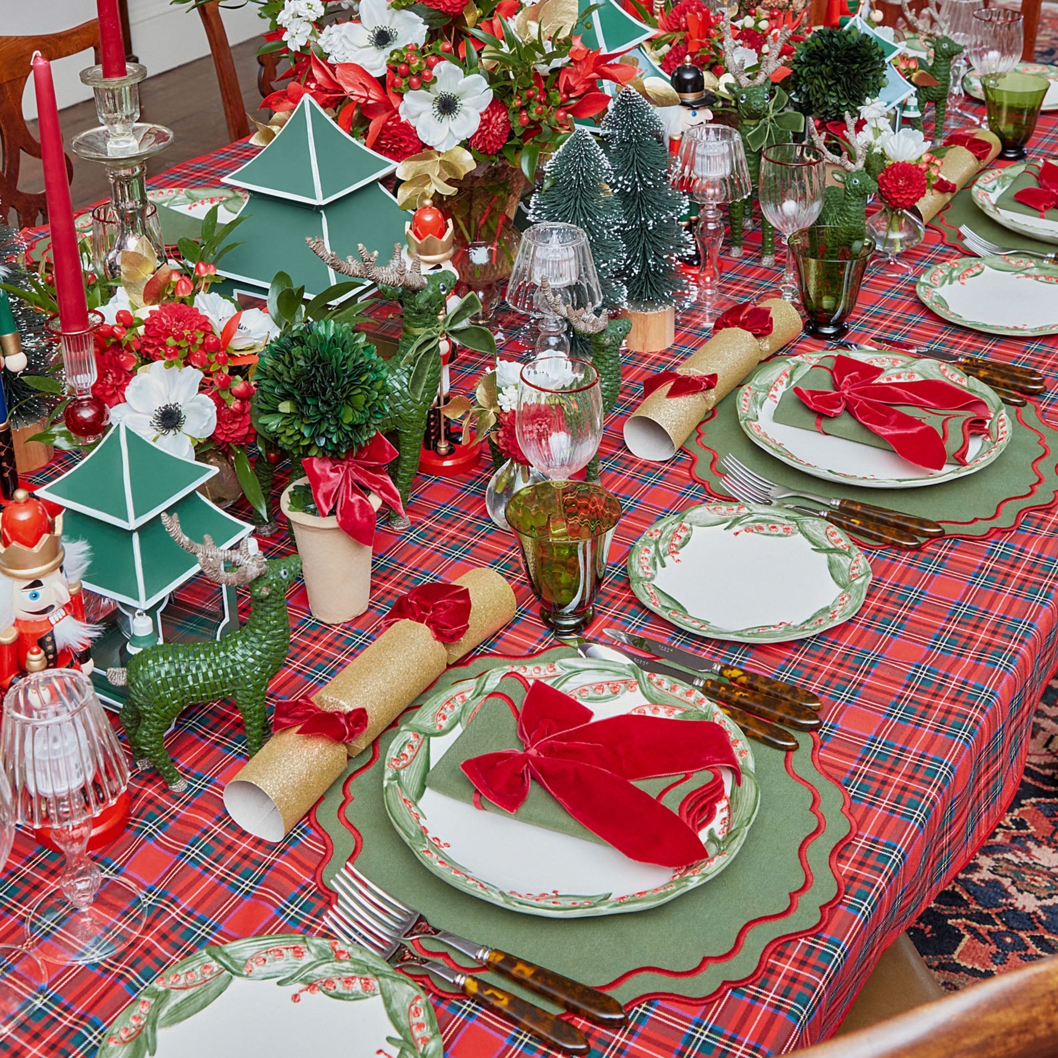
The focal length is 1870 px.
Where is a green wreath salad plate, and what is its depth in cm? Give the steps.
Location: (554, 835)
Opposite edges: (382, 787), (753, 810)
Span in the image = sqrt((753 - 382)**2 + (810 - 787)**2) = 372 px
True span ~ 27.5 cm
Distance = focal length * true span / span in the image = 1870 * 27.5 / 372 = 138.2 cm
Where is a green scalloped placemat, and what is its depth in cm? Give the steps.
Location: (635, 940)
Opposite edges: (322, 864), (838, 897)
Span in the image = sqrt((838 - 322)**2 + (897 - 864)**2) = 517 px
True span ~ 37.1 cm
Distance = focal length * true span / span in the image = 1870 * 37.1 / 517 = 134.2 cm
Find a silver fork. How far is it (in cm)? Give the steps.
Location: (835, 503)
Opposite edges: (721, 468), (942, 533)
Span in the image = sqrt((942 - 721)**2 + (533 - 468)**2) = 230 px
True span ~ 22.0 cm
Distance = focal length * true span / span in the image = 1870 * 22.0 / 230 = 178.9 cm
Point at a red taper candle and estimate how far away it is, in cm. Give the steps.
Location: (59, 204)
Opposite edges: (38, 52), (76, 331)
Span in the image = sqrt((76 - 38)**2 + (331 - 52)**2) = 282 px
True span ~ 22.3 cm
Distance = focal length * true span / span in the image = 1870 * 22.3 / 282 = 147.9 cm
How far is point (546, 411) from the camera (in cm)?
159.8
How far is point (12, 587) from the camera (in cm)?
137.5
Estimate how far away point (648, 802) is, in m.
1.375
